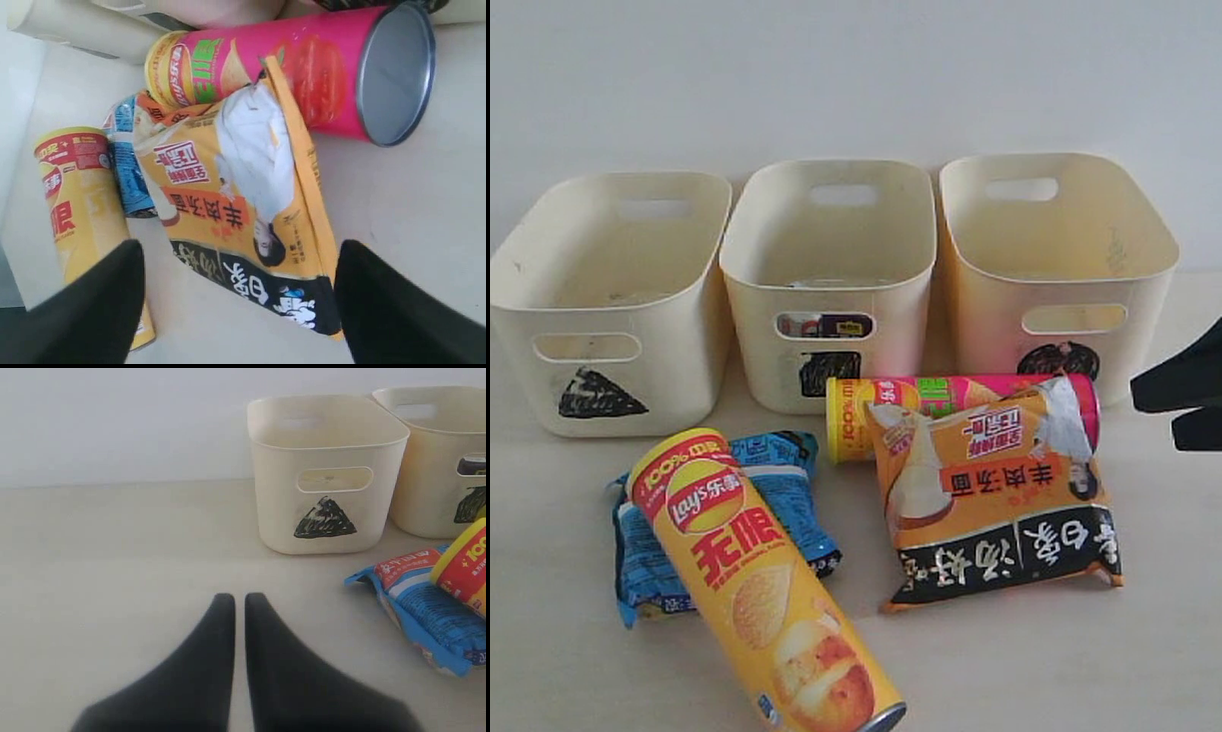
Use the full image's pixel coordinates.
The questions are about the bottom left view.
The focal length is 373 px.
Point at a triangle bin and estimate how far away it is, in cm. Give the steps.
Location: (326, 467)
Edges: (254, 476), (398, 471)
Span in the image = sqrt((398 - 254)^2 + (476 - 471)^2) = 144 px
True span ≈ 15.5 cm
Depth = focal length * true span / span in the image = 373 * 15.5 / 144 = 40.1 cm
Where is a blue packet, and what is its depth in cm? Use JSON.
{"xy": [433, 610], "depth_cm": 30.8}
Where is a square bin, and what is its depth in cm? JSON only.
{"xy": [441, 459], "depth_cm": 41.3}
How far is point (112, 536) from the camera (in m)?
0.519
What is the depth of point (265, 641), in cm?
8.3
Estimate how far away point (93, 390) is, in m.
0.594
